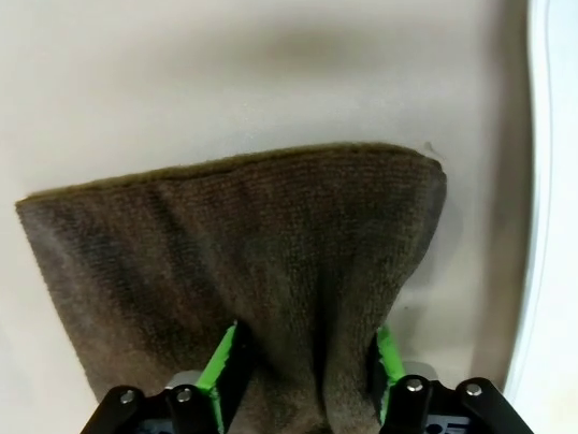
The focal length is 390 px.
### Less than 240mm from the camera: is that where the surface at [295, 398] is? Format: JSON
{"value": true}

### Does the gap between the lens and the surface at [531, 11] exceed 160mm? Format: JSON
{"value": false}

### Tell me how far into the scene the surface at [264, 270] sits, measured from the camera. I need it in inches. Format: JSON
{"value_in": 5.3}

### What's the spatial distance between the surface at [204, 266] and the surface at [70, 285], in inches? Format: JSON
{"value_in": 2.4}

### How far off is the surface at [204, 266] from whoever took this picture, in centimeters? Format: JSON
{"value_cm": 13.8}

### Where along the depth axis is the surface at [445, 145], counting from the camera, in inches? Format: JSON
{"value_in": 5.1}

